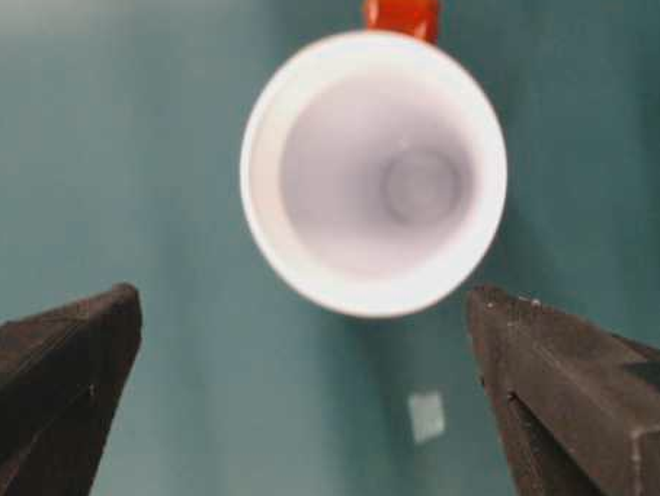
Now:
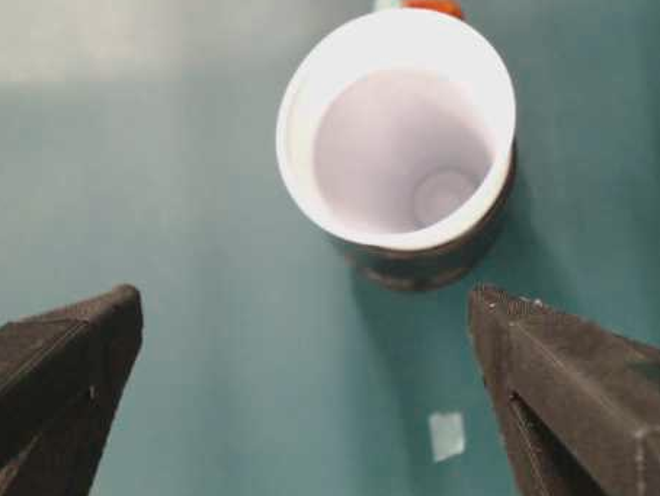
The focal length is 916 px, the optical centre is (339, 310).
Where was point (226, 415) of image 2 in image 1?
[203, 408]
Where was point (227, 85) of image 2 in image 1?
[167, 38]
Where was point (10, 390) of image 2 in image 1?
on the gripper
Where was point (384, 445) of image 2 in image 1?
[364, 431]
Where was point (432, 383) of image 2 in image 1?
[410, 367]
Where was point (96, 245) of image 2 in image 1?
[43, 231]
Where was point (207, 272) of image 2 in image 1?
[167, 259]
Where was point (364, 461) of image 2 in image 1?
[345, 448]
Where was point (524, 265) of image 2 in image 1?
[501, 240]
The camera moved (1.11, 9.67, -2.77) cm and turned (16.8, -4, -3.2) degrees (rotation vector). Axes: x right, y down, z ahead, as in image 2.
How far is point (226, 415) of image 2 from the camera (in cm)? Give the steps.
Same point in image 1: (203, 408)
Lens distortion: small
With the camera's turn undone = (203, 408) rotated by (-16.8, 4, 3.2) degrees = (247, 688)
Disparity in y = 688 - 415 = 273 px
Pixels from centre = 688 - 310 = 378 px
Depth = (focal length · move down - pixels from centre · move ahead) / disparity = (916 · 9.67 - 378 · (-2.77)) / 273 = (8857.72 - (-1047.06)) / 273 = 9904.78 / 273 = 36.3 cm
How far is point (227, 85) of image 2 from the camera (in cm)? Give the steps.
Same point in image 1: (167, 38)
Lens distortion: small
With the camera's turn undone = (167, 38) rotated by (-16.8, 4, 3.2) degrees = (246, 309)
Disparity in y = 309 - 85 = 224 px
Pixels from centre = 309 - 310 = -1 px
Depth = (focal length · move down - pixels from centre · move ahead) / disparity = (916 · 9.67 - (-1) · (-2.77)) / 224 = (8857.72 - 2.77) / 224 = 8854.95 / 224 = 39.5 cm
